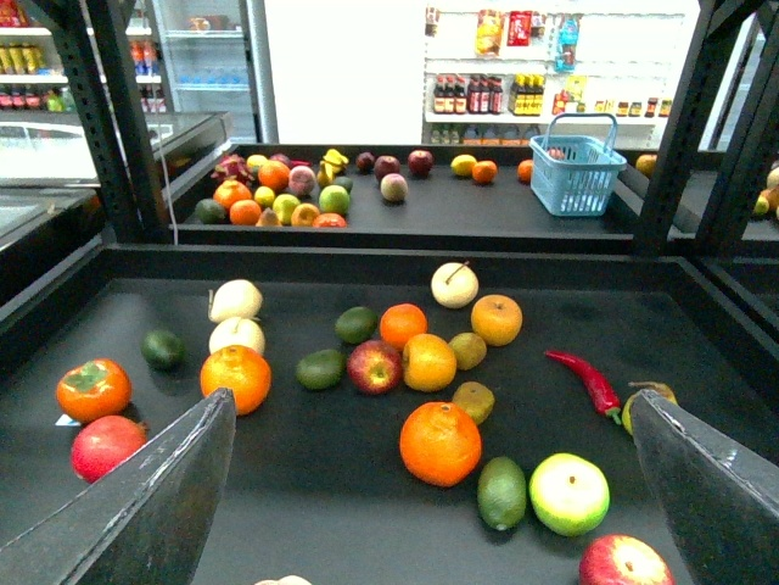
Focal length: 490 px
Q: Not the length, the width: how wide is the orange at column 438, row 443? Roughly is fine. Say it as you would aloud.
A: Four inches.
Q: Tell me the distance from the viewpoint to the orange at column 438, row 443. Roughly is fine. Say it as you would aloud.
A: Twenty-two inches.
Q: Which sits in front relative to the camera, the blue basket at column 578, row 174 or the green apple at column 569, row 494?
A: The green apple.
